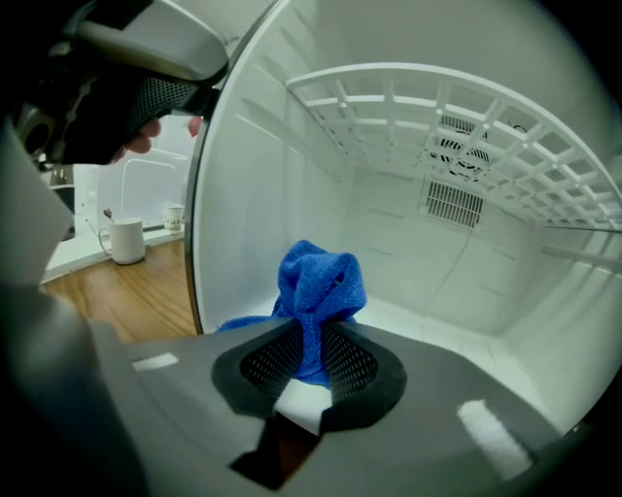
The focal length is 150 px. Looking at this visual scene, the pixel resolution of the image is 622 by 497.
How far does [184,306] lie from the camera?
17.5 cm

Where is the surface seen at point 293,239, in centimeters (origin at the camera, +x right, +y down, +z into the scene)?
(-2.2, -0.6, 15.2)

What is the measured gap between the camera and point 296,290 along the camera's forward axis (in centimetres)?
10.1

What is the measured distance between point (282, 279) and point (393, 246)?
0.180 meters

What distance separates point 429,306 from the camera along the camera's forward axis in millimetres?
189

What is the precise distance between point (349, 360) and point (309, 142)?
17.5 cm

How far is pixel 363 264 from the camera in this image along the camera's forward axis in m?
0.234

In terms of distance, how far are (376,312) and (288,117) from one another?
0.238 m

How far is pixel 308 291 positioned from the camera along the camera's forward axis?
0.315 feet

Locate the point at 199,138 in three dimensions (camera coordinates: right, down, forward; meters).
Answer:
(-0.065, -0.061, 0.060)

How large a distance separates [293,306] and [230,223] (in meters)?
0.073

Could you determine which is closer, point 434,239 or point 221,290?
point 221,290

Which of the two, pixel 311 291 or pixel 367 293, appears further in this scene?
pixel 367 293

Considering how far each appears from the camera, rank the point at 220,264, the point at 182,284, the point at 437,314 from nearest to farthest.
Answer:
the point at 220,264 → the point at 437,314 → the point at 182,284

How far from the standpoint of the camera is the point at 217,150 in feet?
0.214

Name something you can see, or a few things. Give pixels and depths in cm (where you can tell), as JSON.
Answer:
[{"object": "bunched blue terry cloth", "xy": [316, 277], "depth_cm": 9.7}, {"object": "white wire shelf", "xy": [466, 126]}]

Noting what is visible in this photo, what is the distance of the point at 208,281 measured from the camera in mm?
85

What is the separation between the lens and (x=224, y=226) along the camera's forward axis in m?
0.085
